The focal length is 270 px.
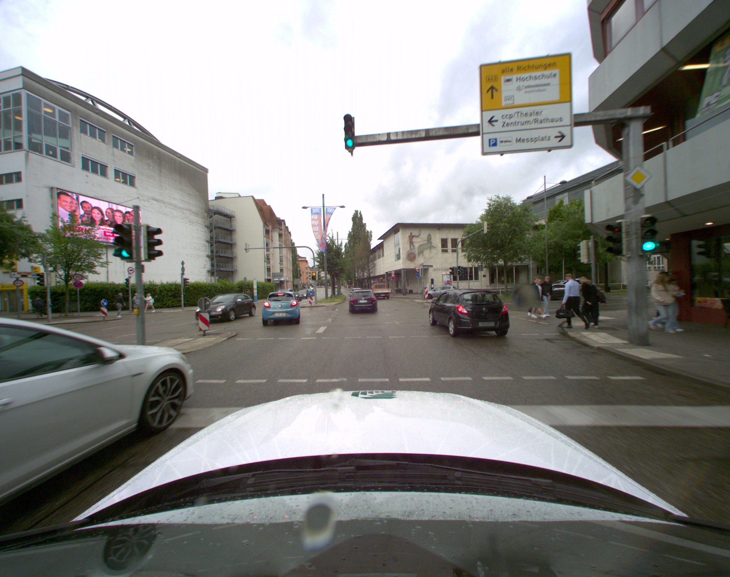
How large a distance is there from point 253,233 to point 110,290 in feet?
112

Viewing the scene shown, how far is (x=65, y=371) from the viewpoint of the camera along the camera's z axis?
88.8 inches

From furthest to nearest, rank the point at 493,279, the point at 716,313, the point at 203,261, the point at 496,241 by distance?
the point at 203,261 → the point at 493,279 → the point at 496,241 → the point at 716,313

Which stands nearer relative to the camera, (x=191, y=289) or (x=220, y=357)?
(x=220, y=357)

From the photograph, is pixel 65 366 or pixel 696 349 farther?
pixel 696 349

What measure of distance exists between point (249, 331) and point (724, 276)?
16.4 m

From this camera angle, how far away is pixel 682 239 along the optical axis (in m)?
9.20

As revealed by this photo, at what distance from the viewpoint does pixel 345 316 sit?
15168 millimetres

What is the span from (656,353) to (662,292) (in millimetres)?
3654

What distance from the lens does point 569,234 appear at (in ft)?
83.3

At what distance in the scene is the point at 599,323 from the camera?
353 inches

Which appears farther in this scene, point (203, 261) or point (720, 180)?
point (203, 261)

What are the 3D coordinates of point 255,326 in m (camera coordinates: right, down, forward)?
(-4.97, 1.71, 11.84)

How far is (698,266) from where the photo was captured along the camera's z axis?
905cm

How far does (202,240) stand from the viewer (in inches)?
2071

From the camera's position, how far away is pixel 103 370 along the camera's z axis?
2.42m

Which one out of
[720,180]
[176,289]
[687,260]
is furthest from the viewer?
[176,289]

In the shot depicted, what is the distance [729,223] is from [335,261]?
92.2 feet

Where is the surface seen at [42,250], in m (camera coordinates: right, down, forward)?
(-25.51, -2.80, 21.25)

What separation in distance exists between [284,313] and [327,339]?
167 inches

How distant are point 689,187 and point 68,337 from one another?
10668 mm

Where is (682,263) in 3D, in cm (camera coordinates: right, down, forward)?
(1056, -79, 923)

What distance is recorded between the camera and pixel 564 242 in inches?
994
